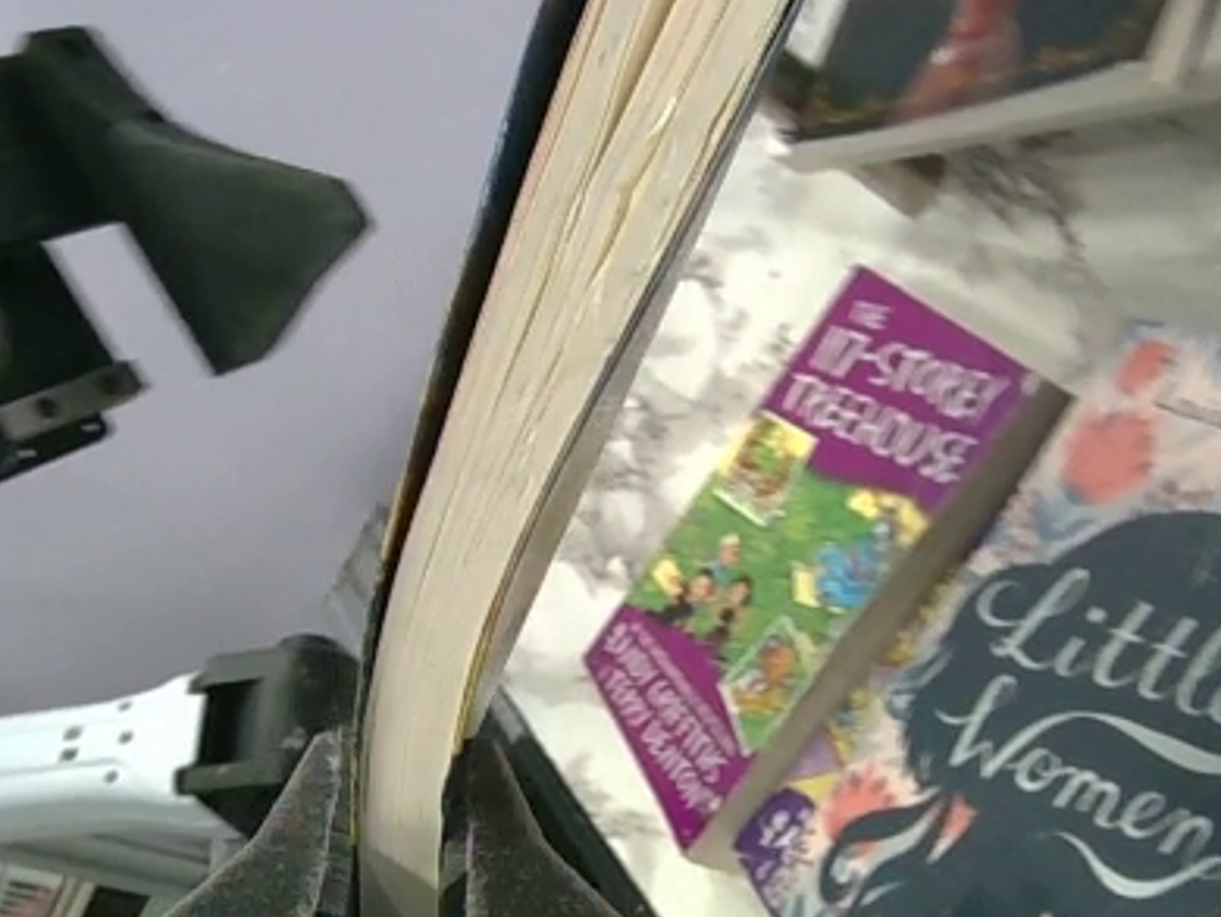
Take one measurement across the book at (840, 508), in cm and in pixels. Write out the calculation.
Physical span ≈ 19.5 cm
Opposite edges: (650, 785), (964, 329)
Span in pixels = √((964 − 650)² + (785 − 329)²) = 554 px
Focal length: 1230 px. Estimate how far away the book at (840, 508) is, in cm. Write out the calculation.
Distance = focal length × physical span ÷ span in pixels = 1230 × 19.5 ÷ 554 = 43.3 cm
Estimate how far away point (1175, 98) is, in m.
0.33
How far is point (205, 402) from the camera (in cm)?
76.6
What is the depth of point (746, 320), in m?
0.56
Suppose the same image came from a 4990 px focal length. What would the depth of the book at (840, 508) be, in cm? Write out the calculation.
Distance = focal length × physical span ÷ span in pixels = 4990 × 19.5 ÷ 554 = 175.6 cm
